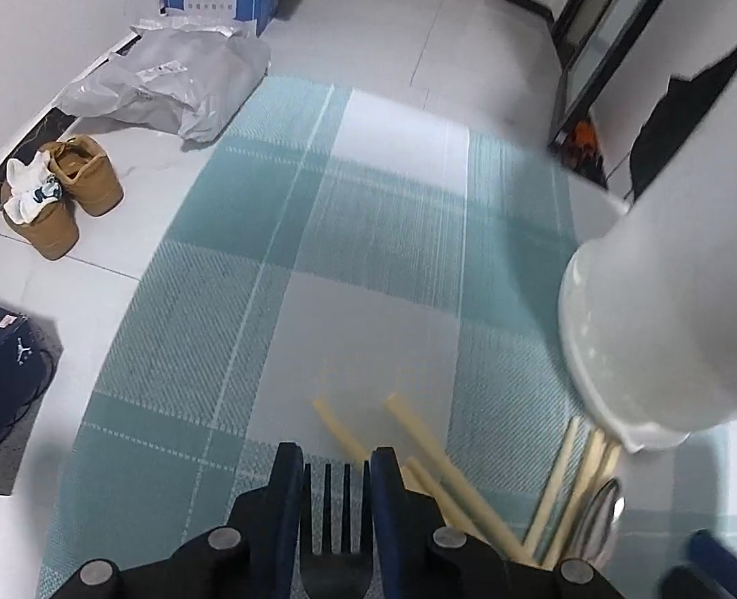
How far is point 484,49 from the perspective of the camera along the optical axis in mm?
1300

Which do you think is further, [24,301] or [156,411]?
[24,301]

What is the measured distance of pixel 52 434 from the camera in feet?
1.49

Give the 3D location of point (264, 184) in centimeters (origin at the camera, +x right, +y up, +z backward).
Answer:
(-5.0, 5.8, -19.7)

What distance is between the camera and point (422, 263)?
0.20m

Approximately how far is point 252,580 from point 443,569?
3.7 cm

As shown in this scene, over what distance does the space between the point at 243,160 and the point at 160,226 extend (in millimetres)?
542

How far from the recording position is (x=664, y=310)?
0.13 m

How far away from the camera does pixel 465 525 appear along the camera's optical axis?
14.1 centimetres

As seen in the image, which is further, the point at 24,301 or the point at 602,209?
the point at 24,301

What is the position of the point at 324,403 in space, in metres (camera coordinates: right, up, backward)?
(-0.017, -0.039, -0.155)

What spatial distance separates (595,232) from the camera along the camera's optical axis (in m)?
0.24

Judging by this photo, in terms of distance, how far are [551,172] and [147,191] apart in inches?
27.00

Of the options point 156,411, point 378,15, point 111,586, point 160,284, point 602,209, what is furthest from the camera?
point 378,15

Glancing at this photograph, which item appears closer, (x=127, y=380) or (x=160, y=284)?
(x=127, y=380)

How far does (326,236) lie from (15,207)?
2.100ft

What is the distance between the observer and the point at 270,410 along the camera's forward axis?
149 millimetres

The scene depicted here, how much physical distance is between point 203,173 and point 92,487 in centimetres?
15.2

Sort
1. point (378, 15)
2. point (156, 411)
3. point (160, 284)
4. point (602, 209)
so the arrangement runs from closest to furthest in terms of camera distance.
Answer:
point (156, 411) < point (160, 284) < point (602, 209) < point (378, 15)

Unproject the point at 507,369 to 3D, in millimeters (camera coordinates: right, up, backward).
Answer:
(63, -30, -181)

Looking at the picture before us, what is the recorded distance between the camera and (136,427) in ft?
0.43

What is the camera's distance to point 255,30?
0.99 meters

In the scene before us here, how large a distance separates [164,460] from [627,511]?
215 millimetres
